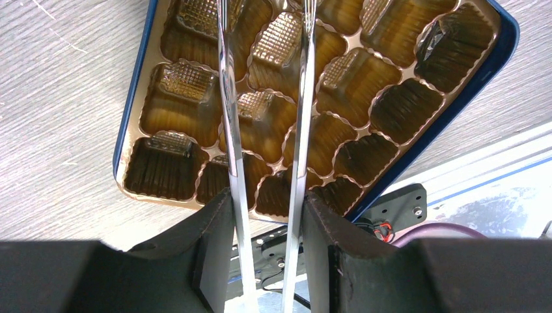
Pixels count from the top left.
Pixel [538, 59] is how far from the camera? Pixel [538, 59] sits about 235 millimetres away.
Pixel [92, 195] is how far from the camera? Pixel [92, 195] sits about 244 millimetres away.
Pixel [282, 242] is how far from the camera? Pixel [282, 242] sits about 330 millimetres away.
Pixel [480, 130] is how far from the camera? Pixel [480, 130] sits about 278 millimetres away.
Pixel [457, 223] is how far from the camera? Pixel [457, 223] sits about 377 millimetres away.
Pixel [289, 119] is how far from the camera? Pixel [289, 119] sits about 181 millimetres away.
